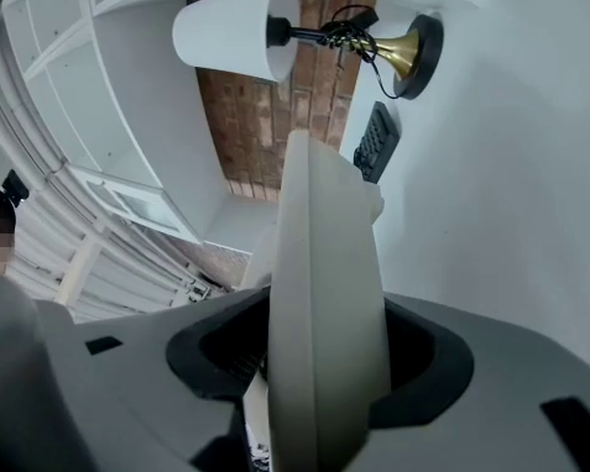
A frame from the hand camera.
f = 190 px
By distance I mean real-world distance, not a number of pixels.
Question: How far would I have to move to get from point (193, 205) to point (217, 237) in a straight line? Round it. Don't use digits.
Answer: sixteen centimetres

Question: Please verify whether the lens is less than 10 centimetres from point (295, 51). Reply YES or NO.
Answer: NO

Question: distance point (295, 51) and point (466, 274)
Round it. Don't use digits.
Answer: forty-one centimetres

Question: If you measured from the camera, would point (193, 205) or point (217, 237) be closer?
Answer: point (193, 205)

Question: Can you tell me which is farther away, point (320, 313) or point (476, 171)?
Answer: point (476, 171)

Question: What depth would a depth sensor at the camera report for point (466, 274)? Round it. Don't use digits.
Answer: twelve centimetres

